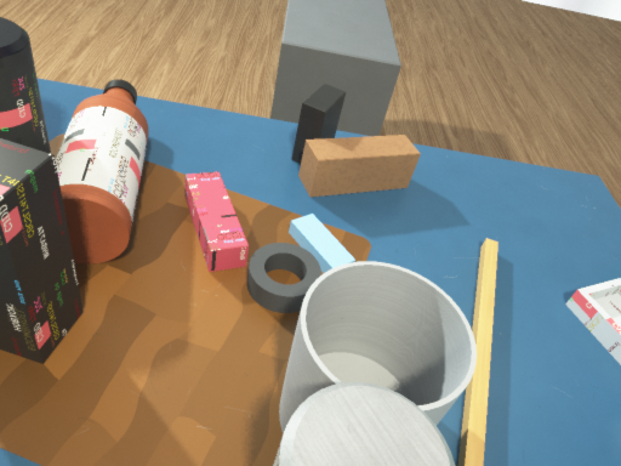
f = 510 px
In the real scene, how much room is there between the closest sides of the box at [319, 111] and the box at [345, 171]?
About 9 mm.
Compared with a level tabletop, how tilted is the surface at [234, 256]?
About 90°.
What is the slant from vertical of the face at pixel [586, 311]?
About 1°.
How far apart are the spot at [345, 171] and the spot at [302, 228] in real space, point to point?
About 80 mm.
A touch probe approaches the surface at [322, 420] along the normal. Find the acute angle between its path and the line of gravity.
About 0°.
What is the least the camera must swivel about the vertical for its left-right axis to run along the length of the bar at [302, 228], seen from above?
About 55°.
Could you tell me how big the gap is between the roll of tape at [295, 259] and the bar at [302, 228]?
About 10 mm.
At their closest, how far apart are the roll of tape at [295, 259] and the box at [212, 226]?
About 5 mm.
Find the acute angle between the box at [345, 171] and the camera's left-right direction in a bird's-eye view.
About 21°.
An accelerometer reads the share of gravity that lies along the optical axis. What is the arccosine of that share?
About 48°.
